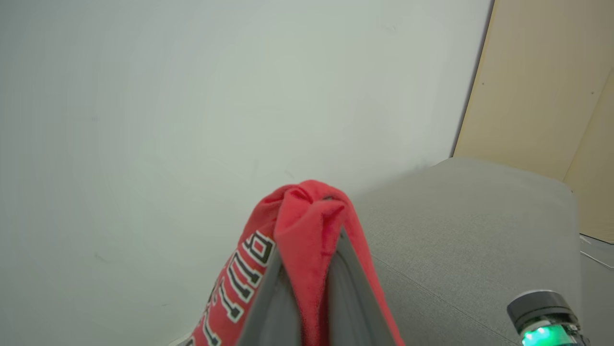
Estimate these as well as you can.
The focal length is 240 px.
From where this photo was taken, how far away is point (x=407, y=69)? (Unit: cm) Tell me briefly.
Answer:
90.5 centimeters or so.
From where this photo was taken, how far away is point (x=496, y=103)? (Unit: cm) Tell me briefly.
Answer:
133.9 centimeters or so.
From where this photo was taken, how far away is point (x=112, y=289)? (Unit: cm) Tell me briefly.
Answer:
44.4 centimeters or so.
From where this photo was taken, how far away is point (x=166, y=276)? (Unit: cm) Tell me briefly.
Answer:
51.3 centimeters or so.
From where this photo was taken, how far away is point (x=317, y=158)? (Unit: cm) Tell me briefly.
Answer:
72.5 centimeters or so.
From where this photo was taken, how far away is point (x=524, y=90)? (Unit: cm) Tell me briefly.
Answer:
122.6 centimeters or so.
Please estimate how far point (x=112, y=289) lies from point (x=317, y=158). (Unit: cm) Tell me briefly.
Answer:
Straight line: 57.8 centimeters.
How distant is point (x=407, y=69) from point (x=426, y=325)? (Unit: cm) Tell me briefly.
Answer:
~87.3 centimeters
